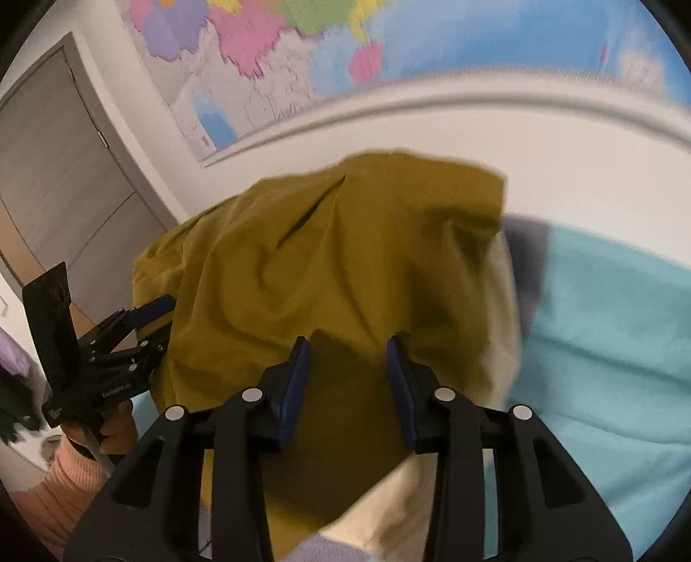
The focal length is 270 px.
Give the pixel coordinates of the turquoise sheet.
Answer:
[605,346]

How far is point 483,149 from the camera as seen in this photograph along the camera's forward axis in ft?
0.502

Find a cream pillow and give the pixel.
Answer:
[501, 329]

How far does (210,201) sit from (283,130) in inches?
21.41

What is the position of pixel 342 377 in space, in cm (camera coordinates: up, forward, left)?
(-4.2, 11.0, 0.2)

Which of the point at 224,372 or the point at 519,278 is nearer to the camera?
the point at 224,372

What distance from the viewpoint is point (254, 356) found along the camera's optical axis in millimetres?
135

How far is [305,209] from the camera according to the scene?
16.3cm

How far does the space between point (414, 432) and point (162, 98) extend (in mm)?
706

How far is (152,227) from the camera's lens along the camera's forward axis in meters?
1.085

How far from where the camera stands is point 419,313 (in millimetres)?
119

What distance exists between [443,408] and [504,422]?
22 millimetres

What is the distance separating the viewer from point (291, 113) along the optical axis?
240 millimetres

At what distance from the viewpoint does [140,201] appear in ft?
3.268

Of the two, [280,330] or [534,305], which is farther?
[534,305]

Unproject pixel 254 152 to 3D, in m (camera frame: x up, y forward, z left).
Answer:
(0.186, 0.341, 0.136)

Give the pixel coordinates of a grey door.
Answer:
(56, 182)

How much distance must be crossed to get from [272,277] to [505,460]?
144 millimetres

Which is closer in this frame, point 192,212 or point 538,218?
point 538,218

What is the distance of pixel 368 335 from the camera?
11.8cm
